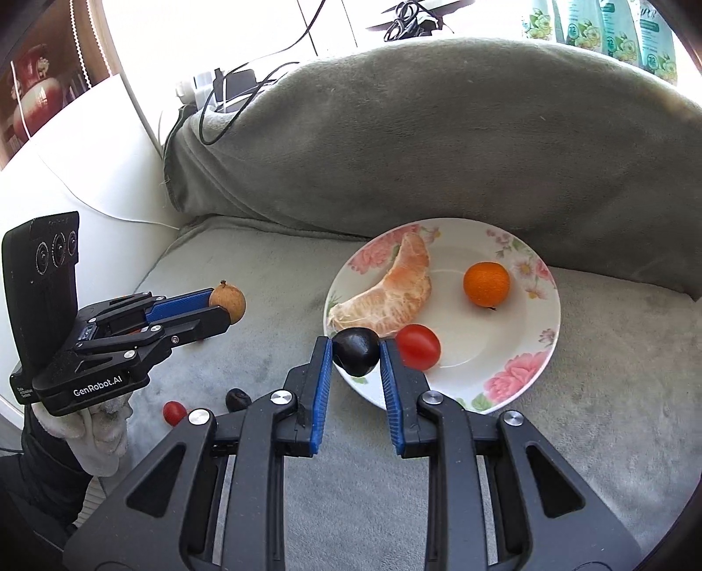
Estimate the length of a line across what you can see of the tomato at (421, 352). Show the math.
Real size ≈ 3.2 cm
Edges: (410, 324), (428, 369)
Apparent size = √((428 − 410)² + (369 − 324)²) = 48 px
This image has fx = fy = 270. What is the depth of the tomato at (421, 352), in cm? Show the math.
Distance from the camera = focal length × real size / apparent size = 270 × 3.2 / 48 = 18.0 cm
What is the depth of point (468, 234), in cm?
22.5
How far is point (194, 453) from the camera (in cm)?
5.0
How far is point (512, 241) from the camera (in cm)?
19.9
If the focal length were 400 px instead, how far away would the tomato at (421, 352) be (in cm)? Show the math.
Distance from the camera = focal length × real size / apparent size = 400 × 3.2 / 48 = 26.7 cm
